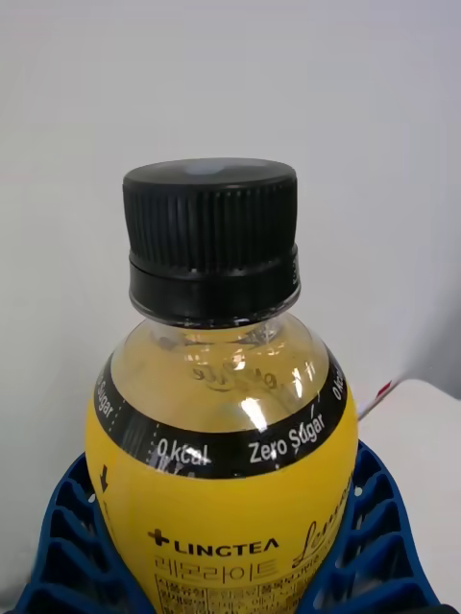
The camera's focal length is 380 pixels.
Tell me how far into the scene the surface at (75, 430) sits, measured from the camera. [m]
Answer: It's about 0.273 m away.
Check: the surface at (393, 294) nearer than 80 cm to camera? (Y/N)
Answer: Y
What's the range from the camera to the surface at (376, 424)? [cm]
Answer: The camera is 61.9 cm from the surface at (376, 424).
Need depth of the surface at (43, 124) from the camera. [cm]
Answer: 20.0 cm from the camera.
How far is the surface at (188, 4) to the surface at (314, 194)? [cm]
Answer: Estimated: 16.7 cm.
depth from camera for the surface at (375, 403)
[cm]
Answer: It's roughly 64.8 cm from the lens.
